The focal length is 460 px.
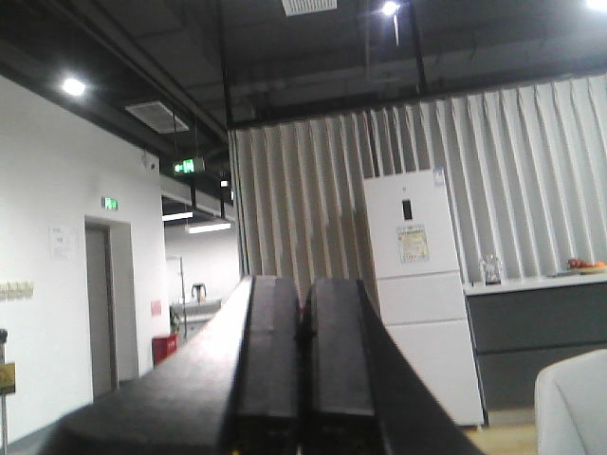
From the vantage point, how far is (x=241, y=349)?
0.084m

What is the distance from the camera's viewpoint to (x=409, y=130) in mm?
4197

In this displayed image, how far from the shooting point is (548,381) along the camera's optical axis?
109.1cm

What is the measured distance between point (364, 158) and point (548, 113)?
1.593m

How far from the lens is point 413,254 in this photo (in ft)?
11.242

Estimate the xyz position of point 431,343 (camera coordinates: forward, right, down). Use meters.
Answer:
(3.365, 0.913, 0.988)

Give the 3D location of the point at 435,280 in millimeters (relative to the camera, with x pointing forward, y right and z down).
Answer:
(3392, 956, 536)

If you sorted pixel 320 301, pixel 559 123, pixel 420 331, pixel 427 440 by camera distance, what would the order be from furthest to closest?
1. pixel 559 123
2. pixel 420 331
3. pixel 320 301
4. pixel 427 440

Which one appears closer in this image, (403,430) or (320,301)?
(403,430)

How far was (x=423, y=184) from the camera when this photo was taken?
345.8 cm

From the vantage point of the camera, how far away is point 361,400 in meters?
0.074

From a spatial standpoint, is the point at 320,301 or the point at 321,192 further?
the point at 321,192

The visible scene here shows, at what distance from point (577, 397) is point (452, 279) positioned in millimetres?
2366

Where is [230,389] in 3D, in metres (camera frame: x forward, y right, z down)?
(0.073, -0.011, 0.029)

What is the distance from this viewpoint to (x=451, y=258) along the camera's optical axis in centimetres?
338.4

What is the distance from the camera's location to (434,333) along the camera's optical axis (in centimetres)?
336.8

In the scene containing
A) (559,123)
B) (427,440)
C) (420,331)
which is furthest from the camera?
(559,123)

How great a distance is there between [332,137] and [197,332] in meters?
4.301

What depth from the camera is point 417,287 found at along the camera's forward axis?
3.408 meters

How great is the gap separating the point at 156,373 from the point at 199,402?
10 mm

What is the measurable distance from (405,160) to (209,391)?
13.912 feet

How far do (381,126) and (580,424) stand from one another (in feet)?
11.314
